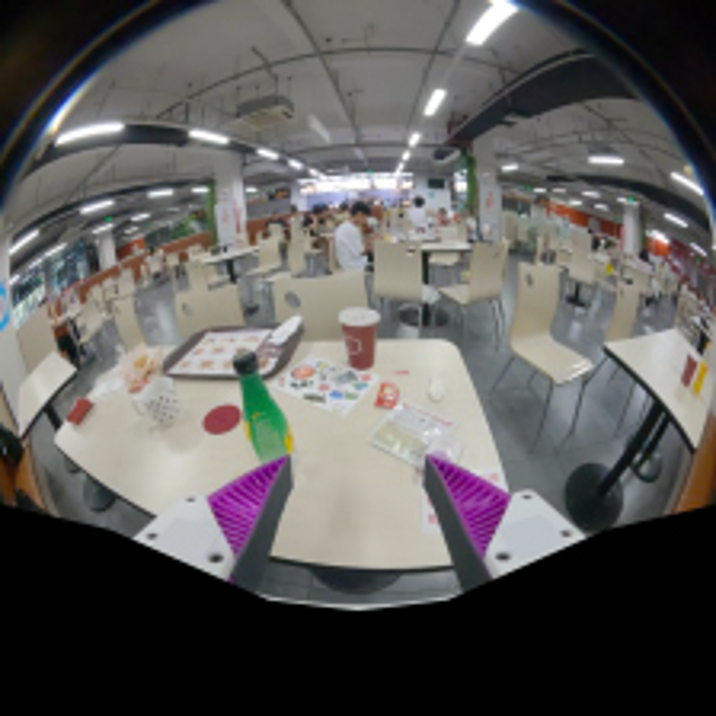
How much distance separates the camera from point (155, 193), in m? 4.85
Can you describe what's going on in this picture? A gripper with purple ribbed fingers reaches over a pale table scattered with items, including a bottle, a paper cup, a tray and some printed papers. Around it is a large dining hall with rows of light-coloured chairs and tables, and a few people sit in the background. Long strip lights hang from the industrial-looking ceiling.
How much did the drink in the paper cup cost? Can't tell from the photo.
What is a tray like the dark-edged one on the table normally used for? It is normally used for carrying food and drinks to a table.
Compare the worktop at pixel (321, 449) with the green bottle at pixel (263, 410): which one is closer to the camera? green bottle
